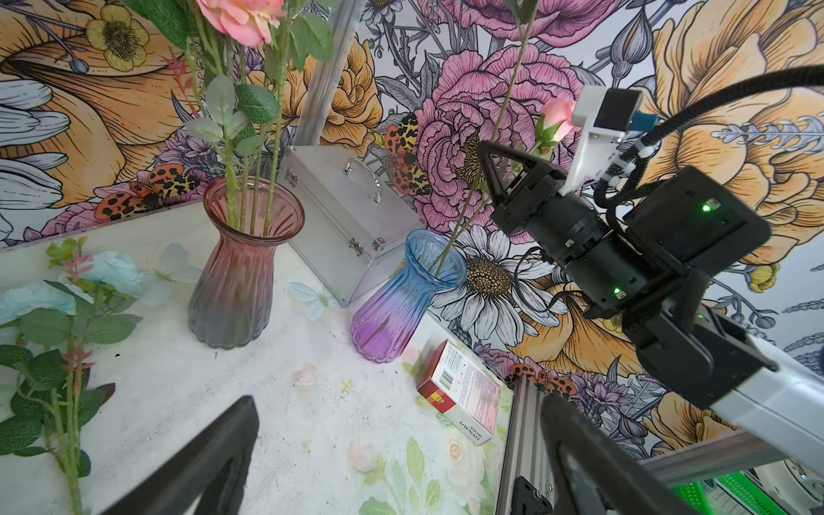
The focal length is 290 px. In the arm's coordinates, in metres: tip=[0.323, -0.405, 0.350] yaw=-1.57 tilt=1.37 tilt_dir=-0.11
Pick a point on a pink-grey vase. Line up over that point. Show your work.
Pink-grey vase: at (230, 304)
Going straight down, the gripper lands: below the picture
Gap right in the picture ≈ -0.101 m
Gap up in the picture ≈ 0.190 m
Picture right, in the arm's axes = (cos(yaw), sin(yaw)) = (cos(-1.57), sin(-1.57)) = (0.001, -1.000)
Picture up, in the arm's axes = (-sin(yaw), cos(yaw)) = (1.000, 0.001)
Move = gap right * picture right + gap up * picture up = -0.101 * (0.001, -1.000) + 0.190 * (1.000, 0.001) = (0.190, 0.101) m
New position = tip + move = (0.323, -0.405) + (0.190, 0.101) = (0.513, -0.304) m
Length of the move = sqrt(0.190^2 + 0.101^2) = 0.215 m
Lined up already (within 0.02 m)? 0.215 >= 0.02, so no
